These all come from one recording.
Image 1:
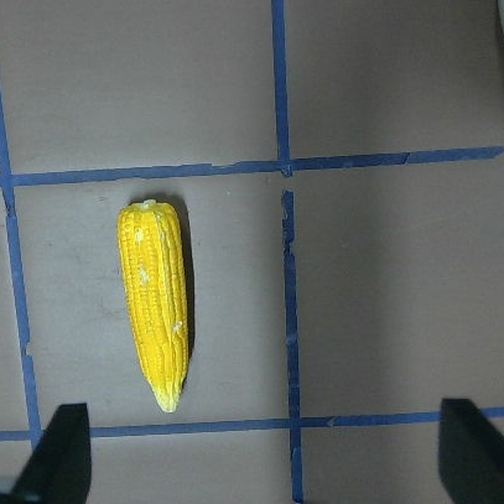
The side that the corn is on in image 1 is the left.
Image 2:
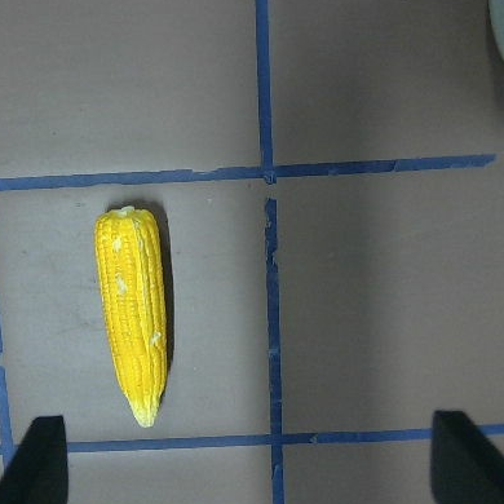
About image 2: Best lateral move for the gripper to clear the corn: right.
